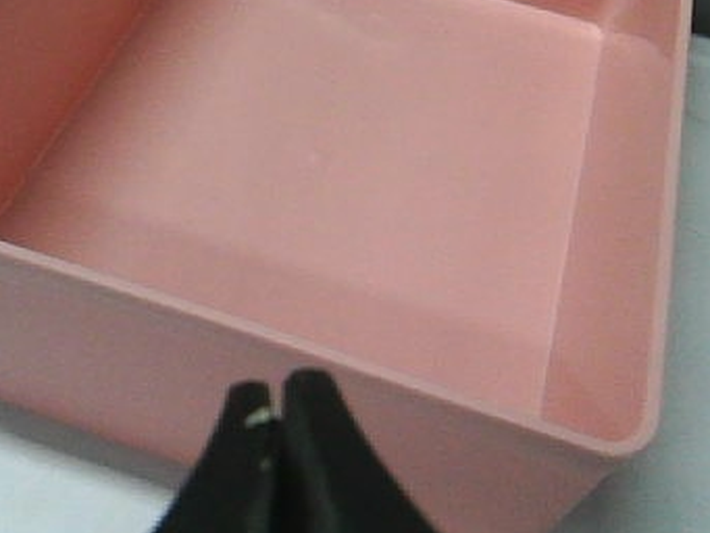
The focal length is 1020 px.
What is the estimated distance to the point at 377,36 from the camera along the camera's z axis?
0.498 meters

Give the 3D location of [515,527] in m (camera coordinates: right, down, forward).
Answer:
(0.045, 0.073, 0.305)

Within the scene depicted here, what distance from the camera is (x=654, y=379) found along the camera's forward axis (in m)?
0.276

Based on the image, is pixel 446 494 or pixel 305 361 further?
pixel 446 494

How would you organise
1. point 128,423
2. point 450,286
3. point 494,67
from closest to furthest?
point 128,423 < point 450,286 < point 494,67

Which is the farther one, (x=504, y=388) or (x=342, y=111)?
(x=342, y=111)

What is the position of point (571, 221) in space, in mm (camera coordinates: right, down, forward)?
(91, -19, 441)

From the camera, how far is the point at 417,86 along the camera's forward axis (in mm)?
479

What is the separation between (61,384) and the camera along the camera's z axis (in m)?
0.320

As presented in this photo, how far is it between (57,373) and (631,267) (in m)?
0.181

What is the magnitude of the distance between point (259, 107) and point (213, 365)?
0.651 ft

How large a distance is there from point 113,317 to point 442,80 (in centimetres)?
25.6

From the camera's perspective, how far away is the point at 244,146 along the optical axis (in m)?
0.437

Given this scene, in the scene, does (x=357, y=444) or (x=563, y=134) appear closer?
(x=357, y=444)

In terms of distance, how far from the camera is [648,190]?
340 millimetres

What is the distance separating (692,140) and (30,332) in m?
0.326

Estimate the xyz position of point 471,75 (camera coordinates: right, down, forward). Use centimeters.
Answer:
(5.6, -9.1, 48.9)

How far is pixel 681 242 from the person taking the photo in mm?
449

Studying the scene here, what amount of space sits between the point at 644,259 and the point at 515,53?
8.40 inches

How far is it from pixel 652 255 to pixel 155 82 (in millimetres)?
241

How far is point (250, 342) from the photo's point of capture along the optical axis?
26.6cm

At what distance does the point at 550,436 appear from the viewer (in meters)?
0.259

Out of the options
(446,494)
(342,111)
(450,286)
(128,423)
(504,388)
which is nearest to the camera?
(446,494)
